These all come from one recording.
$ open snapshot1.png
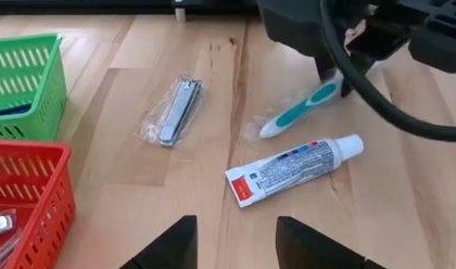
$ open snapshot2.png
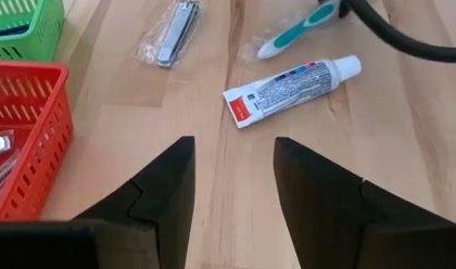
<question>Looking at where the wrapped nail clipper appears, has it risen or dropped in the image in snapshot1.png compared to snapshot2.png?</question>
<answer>dropped</answer>
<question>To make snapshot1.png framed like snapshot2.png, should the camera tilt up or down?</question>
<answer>down</answer>
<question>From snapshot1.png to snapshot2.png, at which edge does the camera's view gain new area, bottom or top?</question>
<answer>bottom</answer>
